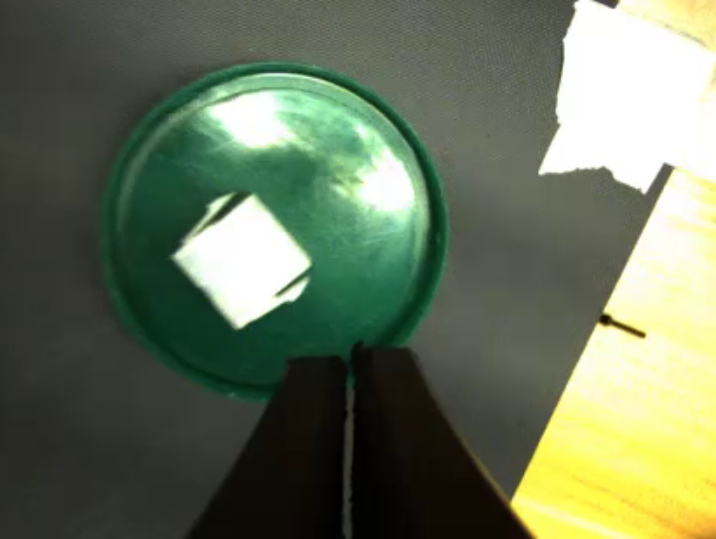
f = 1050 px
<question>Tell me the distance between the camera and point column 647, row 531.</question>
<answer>24.1 centimetres.</answer>
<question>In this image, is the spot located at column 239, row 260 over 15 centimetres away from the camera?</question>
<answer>Yes.</answer>
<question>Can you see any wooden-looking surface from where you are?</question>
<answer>Yes, on the right.</answer>
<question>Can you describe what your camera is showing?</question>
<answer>My dark gripper fingers point toward a round green dish or lid with a small white object on it, lying on a dark grey surface beside a bright yellowish wooden area.</answer>
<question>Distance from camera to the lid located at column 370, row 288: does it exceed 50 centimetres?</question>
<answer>No.</answer>
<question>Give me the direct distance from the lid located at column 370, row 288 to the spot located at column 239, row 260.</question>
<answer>2.7 centimetres.</answer>
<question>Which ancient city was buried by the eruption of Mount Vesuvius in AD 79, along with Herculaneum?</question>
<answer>Pompeii</answer>
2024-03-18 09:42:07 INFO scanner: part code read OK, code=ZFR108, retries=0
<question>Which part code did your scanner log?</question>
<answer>ZFR108</answer>
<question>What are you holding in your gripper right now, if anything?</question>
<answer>Nothing that I can see.</answer>
